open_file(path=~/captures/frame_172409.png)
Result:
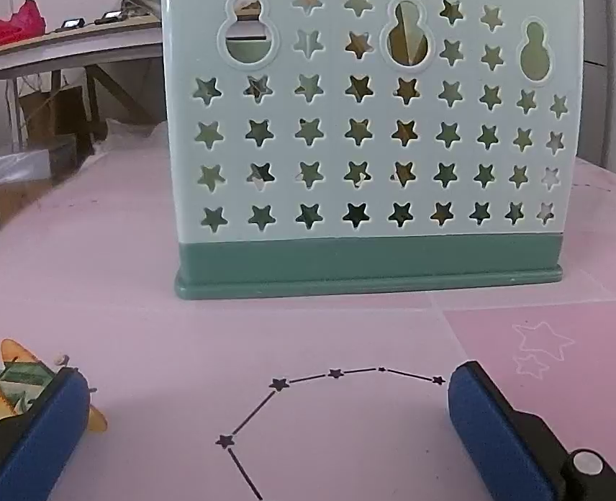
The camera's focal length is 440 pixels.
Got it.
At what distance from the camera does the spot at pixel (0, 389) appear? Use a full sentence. The z-distance from the camera to the spot at pixel (0, 389) is 10.8 centimeters.
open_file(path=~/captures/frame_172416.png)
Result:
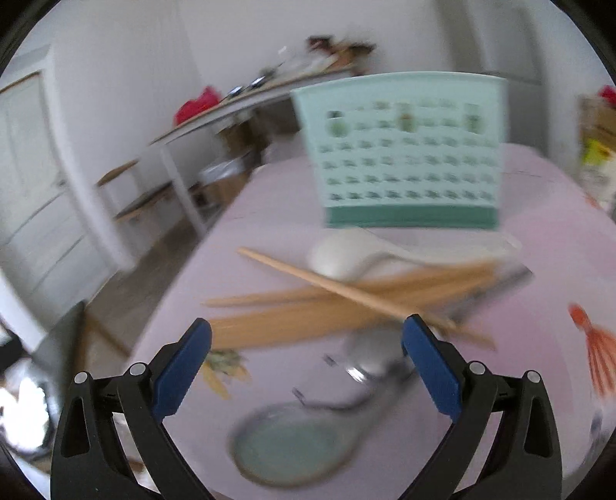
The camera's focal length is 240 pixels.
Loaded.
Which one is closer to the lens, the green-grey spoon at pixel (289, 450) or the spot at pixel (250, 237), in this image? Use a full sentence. Of the green-grey spoon at pixel (289, 450) and the spot at pixel (250, 237), the camera is closer to the green-grey spoon at pixel (289, 450).
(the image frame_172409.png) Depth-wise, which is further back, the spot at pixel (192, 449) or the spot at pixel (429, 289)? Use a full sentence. In terms of distance to the camera, between the spot at pixel (192, 449) and the spot at pixel (429, 289) the larger belongs to the spot at pixel (429, 289).
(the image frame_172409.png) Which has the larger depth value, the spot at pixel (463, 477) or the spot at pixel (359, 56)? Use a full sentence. Measured from the camera, the farther of the spot at pixel (463, 477) and the spot at pixel (359, 56) is the spot at pixel (359, 56).
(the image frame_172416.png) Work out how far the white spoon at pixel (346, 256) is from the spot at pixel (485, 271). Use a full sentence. The vector from the white spoon at pixel (346, 256) to the spot at pixel (485, 271) has a length of 10.5 centimeters.
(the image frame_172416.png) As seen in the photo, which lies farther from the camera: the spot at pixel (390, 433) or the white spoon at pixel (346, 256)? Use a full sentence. Of the spot at pixel (390, 433) and the white spoon at pixel (346, 256), the one with the larger depth is the white spoon at pixel (346, 256).
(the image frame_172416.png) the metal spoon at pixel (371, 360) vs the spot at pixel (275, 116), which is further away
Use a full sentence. Seen from the camera, of the metal spoon at pixel (371, 360) and the spot at pixel (275, 116) the further one is the spot at pixel (275, 116).
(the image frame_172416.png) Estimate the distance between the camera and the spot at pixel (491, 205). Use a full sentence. The distance from the camera to the spot at pixel (491, 205) is 16.0 centimeters.
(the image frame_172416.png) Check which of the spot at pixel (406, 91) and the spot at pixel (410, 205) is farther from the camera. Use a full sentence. In terms of distance to the camera, between the spot at pixel (406, 91) and the spot at pixel (410, 205) the larger belongs to the spot at pixel (410, 205).
